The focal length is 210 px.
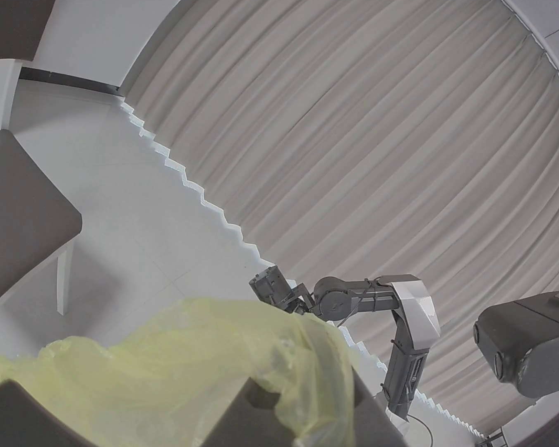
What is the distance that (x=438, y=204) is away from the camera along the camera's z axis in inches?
45.38

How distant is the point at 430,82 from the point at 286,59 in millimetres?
943

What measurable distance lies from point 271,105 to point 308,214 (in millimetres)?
766

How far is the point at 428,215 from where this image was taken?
3.893ft

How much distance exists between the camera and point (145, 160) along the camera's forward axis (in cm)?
135.4

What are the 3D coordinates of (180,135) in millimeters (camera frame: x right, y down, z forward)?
(-761, -652, 1475)

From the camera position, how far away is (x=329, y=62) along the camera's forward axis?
1.103 metres

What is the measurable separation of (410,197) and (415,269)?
0.498 meters

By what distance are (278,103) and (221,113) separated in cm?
42.9

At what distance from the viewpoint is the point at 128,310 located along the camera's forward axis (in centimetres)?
67.9

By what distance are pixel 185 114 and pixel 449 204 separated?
1964 mm

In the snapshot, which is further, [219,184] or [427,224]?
[219,184]

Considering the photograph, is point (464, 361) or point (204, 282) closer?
point (204, 282)

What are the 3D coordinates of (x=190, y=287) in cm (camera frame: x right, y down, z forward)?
(-42.2, 30.3, 96.8)

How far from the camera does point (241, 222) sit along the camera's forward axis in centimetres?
157.1

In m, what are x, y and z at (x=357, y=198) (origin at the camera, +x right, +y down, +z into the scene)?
(0.492, -0.154, 1.292)

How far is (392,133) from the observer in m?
1.147

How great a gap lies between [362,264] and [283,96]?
1.228m

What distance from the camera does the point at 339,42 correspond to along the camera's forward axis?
1063 millimetres

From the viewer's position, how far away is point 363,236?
1.330m

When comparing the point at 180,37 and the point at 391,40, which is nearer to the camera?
the point at 391,40
